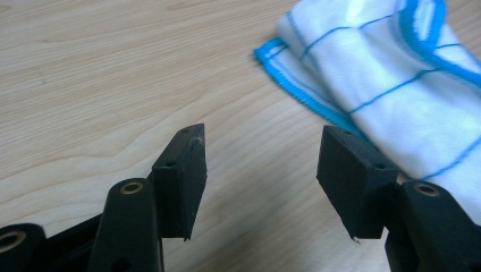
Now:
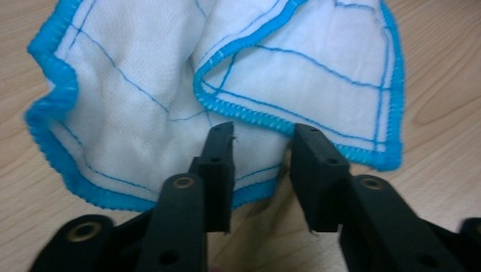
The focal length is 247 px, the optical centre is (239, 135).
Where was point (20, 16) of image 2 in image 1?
[125, 50]
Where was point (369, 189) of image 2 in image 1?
on the gripper
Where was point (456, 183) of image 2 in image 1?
out of view
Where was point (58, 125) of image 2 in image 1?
hidden
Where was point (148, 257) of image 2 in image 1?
on the gripper
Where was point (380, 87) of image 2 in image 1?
moved
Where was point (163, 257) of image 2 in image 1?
on the gripper
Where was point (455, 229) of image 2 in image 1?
out of view
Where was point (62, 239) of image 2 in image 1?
on the gripper
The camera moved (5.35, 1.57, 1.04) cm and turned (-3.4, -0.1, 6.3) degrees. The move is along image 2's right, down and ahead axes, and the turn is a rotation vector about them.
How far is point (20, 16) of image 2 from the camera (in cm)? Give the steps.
Match in image 1: (125, 50)
Lens distortion: small
With the camera's turn undone = (125, 50) rotated by (3.4, 0.1, -6.3) degrees = (114, 47)
Parallax in x = 114 - 20 = 94 px
Pixels from centre = 114 - 239 = -125 px
Depth = (focal length * move right - pixels from centre * move ahead) / parallax = (247 * 5.35 - (-125) * 1.04) / 94 = (1321.45 - (-130)) / 94 = 1451.45 / 94 = 15.4 cm
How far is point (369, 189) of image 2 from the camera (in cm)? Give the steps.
Match in image 1: it moves with the camera, so can't triangulate
Estimated depth ≈ 6.6 cm
